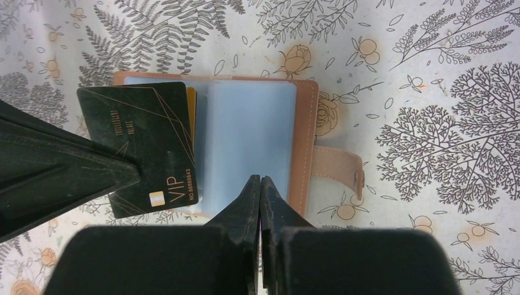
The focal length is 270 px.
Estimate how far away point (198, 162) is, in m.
0.190
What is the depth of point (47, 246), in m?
0.248
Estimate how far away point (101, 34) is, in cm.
21.3
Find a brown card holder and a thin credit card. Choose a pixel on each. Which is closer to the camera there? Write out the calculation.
Brown card holder: pixel (318, 161), depth ≈ 17.6 cm
Thin credit card: pixel (136, 114), depth ≈ 15.2 cm
Depths: 15.2 < 17.6
Answer: thin credit card
